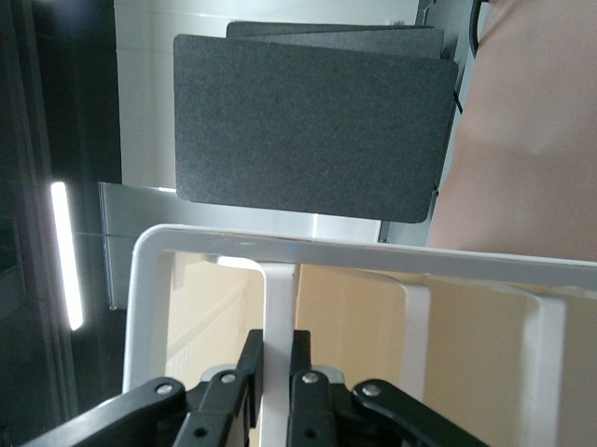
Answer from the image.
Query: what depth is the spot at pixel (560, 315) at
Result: approx. 176 millimetres
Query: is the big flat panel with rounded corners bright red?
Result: No, it's dark grey.
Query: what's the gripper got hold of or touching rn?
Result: It looks to be closing around a white upright divider on the white-framed rack.
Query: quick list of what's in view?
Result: black gripper, white-framed rack with dividers, grey panels, lit tube light, pinkish-tan surface, black cable
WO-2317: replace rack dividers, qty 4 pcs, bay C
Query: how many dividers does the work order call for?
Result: The work order calls for 4 pcs.
